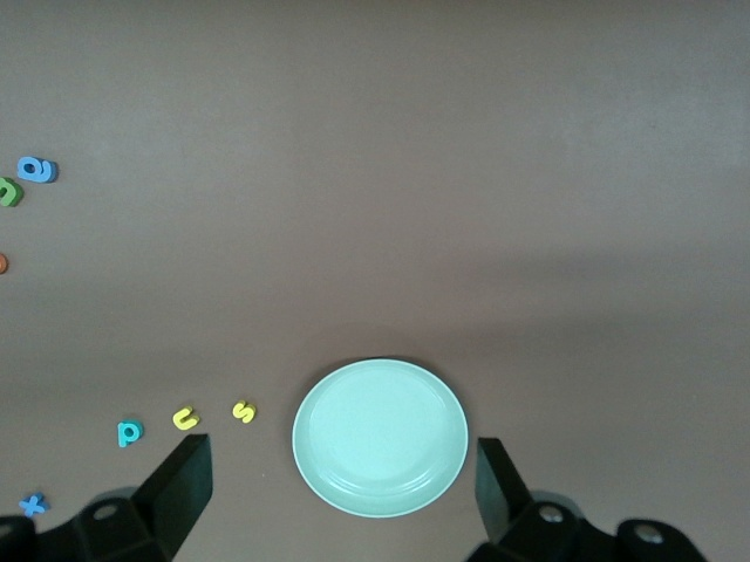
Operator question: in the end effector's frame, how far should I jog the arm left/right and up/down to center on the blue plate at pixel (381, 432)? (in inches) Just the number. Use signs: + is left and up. [-0.7, -6.2]
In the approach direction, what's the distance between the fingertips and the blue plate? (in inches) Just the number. 13.7
